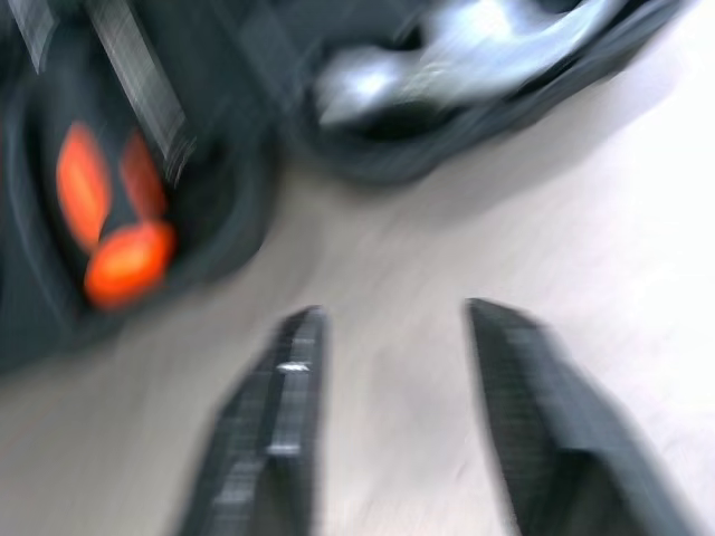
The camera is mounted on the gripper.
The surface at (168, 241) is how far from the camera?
roughly 12.6 centimetres
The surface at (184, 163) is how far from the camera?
roughly 13.2 centimetres
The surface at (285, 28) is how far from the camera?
roughly 13.0 centimetres
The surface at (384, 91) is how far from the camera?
roughly 12.2 centimetres
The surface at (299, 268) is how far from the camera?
roughly 12.9 centimetres
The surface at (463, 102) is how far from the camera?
roughly 12.1 centimetres
